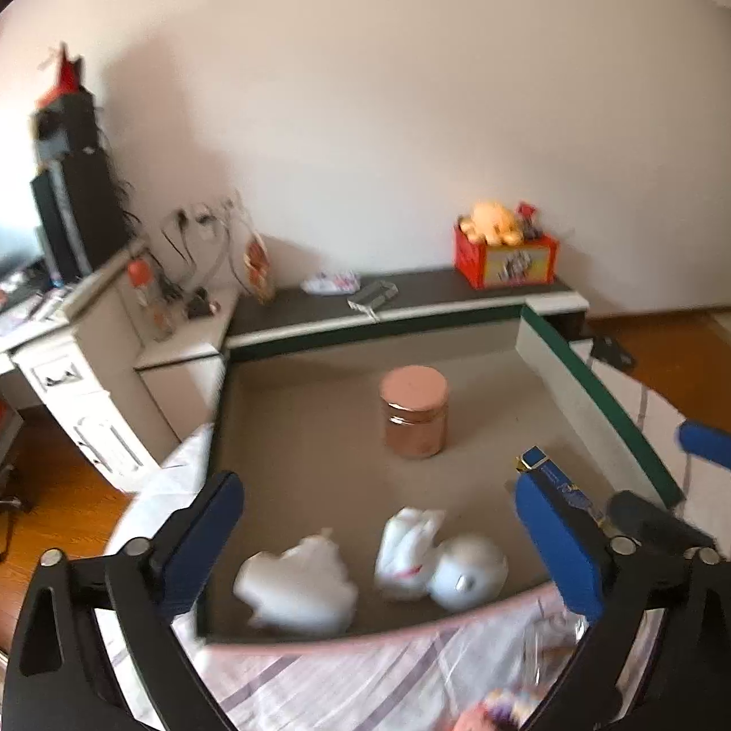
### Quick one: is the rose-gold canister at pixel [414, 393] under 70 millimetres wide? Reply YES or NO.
YES

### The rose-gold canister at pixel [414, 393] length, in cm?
6.5 centimetres

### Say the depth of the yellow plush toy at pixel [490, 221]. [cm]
96.8 centimetres

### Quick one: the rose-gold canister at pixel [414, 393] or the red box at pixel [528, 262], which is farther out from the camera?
the red box

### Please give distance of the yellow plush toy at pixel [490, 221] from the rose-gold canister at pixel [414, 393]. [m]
0.945 metres

